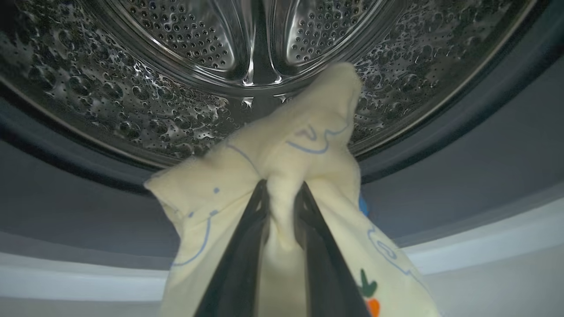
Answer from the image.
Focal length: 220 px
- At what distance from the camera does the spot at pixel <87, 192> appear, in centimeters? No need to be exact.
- 13 cm
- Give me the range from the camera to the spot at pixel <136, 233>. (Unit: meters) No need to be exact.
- 0.14 m
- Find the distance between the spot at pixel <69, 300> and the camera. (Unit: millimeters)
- 165 mm
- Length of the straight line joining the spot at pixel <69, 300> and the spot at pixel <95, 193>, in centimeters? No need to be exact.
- 11 cm
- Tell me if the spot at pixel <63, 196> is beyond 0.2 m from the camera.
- No
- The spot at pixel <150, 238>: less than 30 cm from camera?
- Yes
